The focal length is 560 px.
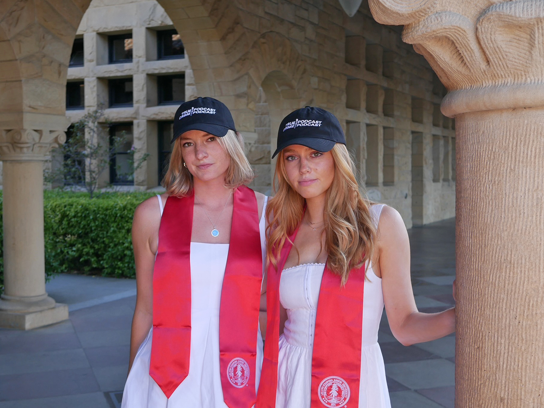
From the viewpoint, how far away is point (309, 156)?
5.77ft

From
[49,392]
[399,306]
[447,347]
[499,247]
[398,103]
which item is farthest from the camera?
[398,103]

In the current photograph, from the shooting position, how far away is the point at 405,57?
12422 millimetres

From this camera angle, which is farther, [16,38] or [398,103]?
[398,103]

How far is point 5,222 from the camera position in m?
5.02

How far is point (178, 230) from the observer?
1985 millimetres

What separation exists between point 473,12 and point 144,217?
1.37 metres

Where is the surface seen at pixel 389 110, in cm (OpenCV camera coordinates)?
(250, -199, 1186)

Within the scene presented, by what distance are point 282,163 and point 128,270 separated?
226 inches

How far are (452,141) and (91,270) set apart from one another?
11935mm

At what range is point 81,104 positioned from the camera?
9.97 m

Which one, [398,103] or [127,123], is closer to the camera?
[127,123]

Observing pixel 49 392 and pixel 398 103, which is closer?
pixel 49 392

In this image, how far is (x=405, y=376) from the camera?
12.5ft

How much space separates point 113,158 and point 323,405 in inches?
343

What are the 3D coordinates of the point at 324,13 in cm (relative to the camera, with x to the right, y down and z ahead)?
(82, -299, 870)

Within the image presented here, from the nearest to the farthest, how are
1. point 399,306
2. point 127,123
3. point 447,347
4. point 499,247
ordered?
point 499,247
point 399,306
point 447,347
point 127,123

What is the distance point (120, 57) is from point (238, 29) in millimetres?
4217

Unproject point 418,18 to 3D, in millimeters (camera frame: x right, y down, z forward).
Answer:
(293, -371, 1110)

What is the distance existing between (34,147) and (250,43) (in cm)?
269

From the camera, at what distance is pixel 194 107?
1997 mm

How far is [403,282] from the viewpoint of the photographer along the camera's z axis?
5.40 feet

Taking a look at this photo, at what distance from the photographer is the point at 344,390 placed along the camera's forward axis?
5.52 feet
